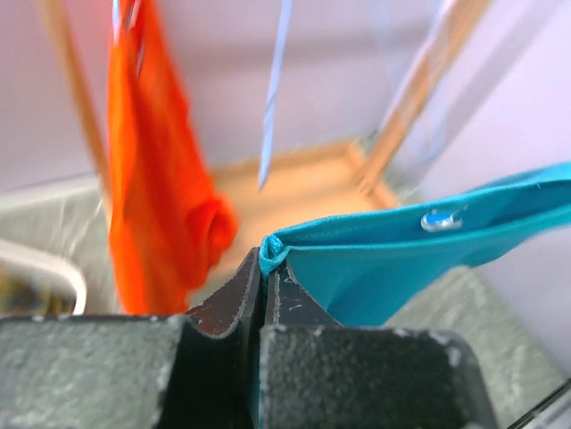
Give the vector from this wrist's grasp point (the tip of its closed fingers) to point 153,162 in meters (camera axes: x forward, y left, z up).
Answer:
(0.183, 0.119, 0.070)

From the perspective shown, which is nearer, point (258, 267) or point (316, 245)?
point (258, 267)

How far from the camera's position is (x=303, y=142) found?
2.985 feet

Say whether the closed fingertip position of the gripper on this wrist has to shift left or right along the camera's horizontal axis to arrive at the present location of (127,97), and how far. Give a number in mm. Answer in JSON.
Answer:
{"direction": "left", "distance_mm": 110}

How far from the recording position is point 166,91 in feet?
1.531

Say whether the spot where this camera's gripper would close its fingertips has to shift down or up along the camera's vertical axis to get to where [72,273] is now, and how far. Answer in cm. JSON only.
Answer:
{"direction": "down", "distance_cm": 6.6}

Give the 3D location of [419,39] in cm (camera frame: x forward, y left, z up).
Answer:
(79.2, -31.0, 40.5)

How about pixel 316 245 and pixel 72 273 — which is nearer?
pixel 316 245

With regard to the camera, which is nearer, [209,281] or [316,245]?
[316,245]

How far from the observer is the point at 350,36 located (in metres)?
0.702

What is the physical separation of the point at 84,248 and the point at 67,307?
13.6 centimetres

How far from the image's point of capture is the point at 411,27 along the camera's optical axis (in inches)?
29.62

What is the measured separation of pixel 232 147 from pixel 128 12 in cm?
49.3

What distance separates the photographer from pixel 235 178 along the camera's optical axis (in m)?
0.767

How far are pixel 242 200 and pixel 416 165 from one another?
0.465m

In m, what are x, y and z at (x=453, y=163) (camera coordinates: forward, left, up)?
(0.795, -0.388, 0.123)

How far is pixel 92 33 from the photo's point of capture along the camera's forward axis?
470mm

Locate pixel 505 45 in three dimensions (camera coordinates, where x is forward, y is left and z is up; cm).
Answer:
(63.6, -40.7, 31.6)

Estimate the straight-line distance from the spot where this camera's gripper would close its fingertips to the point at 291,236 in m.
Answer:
0.015

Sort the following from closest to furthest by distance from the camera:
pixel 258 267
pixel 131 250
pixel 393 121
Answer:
pixel 258 267 → pixel 131 250 → pixel 393 121

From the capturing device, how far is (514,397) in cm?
62.3

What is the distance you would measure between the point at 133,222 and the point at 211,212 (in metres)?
0.272

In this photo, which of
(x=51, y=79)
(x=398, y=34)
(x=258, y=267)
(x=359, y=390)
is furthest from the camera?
(x=398, y=34)

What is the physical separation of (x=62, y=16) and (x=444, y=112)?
2.421 ft

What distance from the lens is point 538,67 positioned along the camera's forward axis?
1.964ft

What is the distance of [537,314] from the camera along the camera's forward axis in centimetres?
69.5

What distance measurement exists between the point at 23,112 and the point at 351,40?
0.605 m
